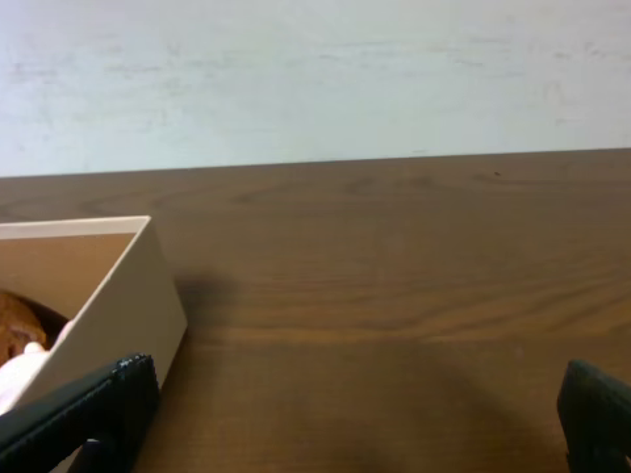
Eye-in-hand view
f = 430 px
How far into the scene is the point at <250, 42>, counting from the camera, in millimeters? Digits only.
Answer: 532
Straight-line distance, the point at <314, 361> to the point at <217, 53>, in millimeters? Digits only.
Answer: 414
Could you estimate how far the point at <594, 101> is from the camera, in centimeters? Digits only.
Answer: 54.0
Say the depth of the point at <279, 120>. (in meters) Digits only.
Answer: 0.583
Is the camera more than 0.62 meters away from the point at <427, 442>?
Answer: No
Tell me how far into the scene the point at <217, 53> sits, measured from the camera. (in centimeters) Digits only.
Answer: 54.2
